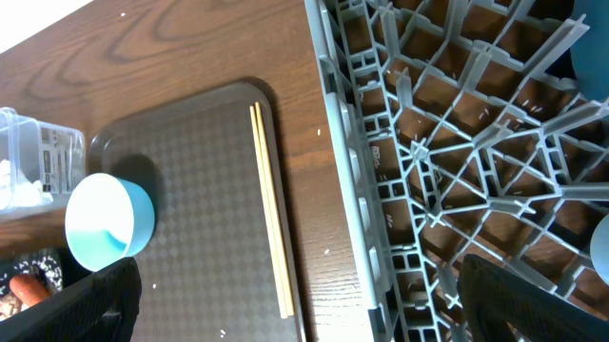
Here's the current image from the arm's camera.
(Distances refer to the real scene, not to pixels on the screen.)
Report the point-to-point distance between the spot at x=175, y=264 and the spot at x=581, y=291. A rough figure will do.
Roughly 414 millimetres in a straight line.
Report the point-to-point distance between the spot at x=386, y=275 and the spot at x=504, y=46. A rough figure will do.
Roughly 232 millimetres in a straight line.
Report the point-to-point distance between the spot at x=249, y=296 and the spot at x=346, y=203. A rough figure will do.
Roughly 199 millimetres in a straight line.
Is the spot at x=504, y=46 more remote from the camera than the spot at x=249, y=296? Reply YES or NO.
NO
Estimate the extra distance from the camera to the spot at x=175, y=264 compared with the spot at x=346, y=203. A rough figure will do.
My estimate is 168 millimetres.
